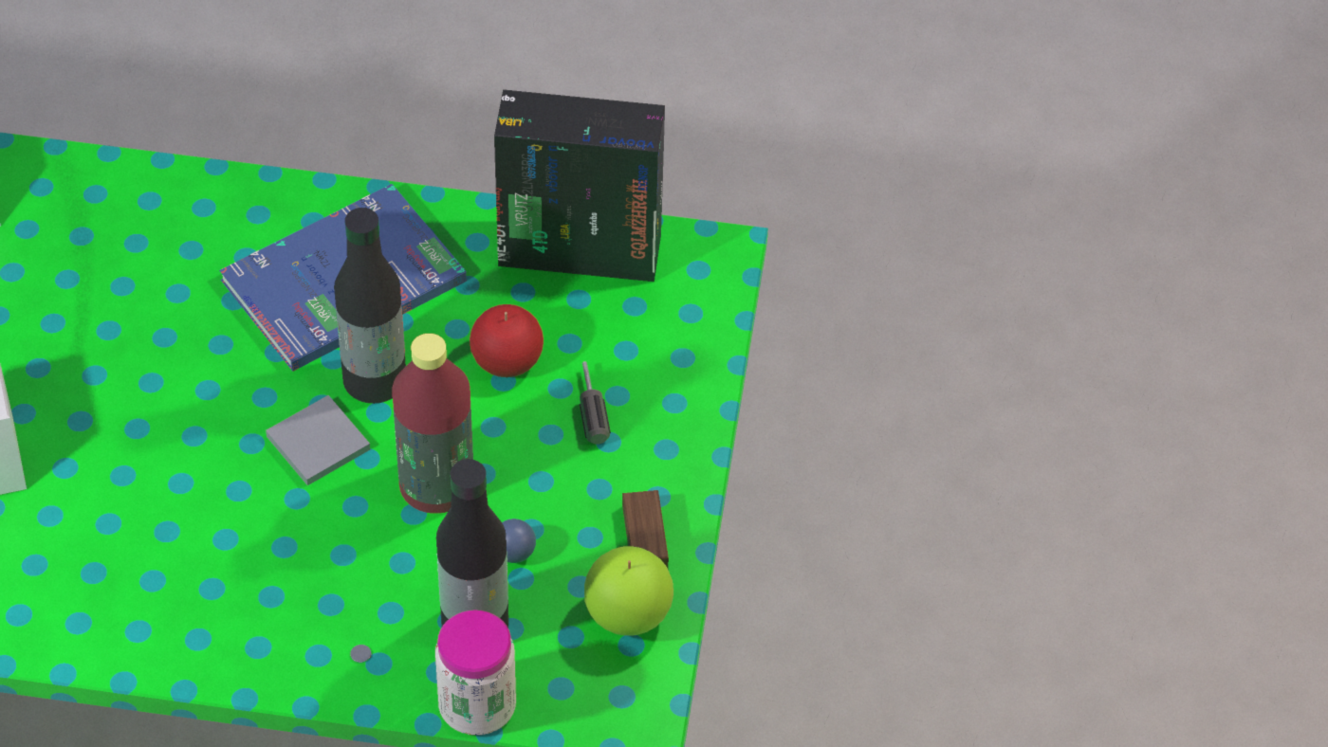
Is the book @ [311, 265] more than 2.5 metres from where the picture was taken?
=> Yes
Estimate the distance from the camera to the bottle @ [471, 548]. Answer in a sentence.
=> The camera sees the bottle @ [471, 548] at a depth of 2.79 metres.
Checking: how far is the screwdriver @ [594, 412] from my camera right now? Answer in a sentence.
=> As far as I can tell, the screwdriver @ [594, 412] is 3.04 metres from the camera.
